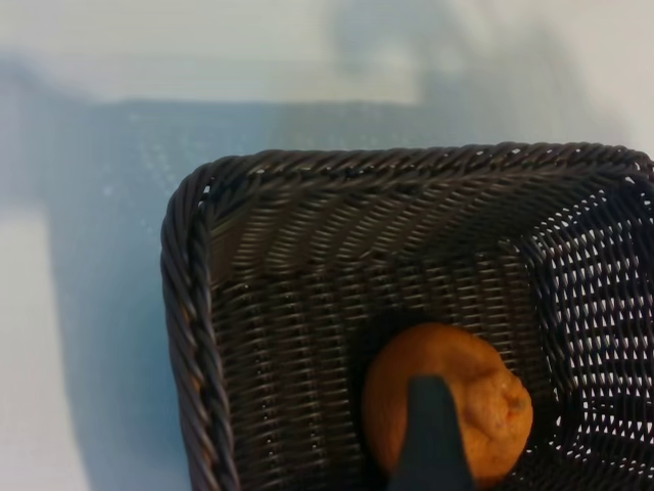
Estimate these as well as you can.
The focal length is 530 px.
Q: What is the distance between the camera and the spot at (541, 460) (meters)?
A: Around 0.32 meters
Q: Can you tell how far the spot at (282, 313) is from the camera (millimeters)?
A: Around 277 millimeters
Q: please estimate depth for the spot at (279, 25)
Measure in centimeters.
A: Around 31 centimeters
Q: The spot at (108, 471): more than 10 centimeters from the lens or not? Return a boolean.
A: True
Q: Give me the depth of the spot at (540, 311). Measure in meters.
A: Around 0.35 meters
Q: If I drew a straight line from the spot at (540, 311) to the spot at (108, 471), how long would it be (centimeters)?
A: Around 27 centimeters
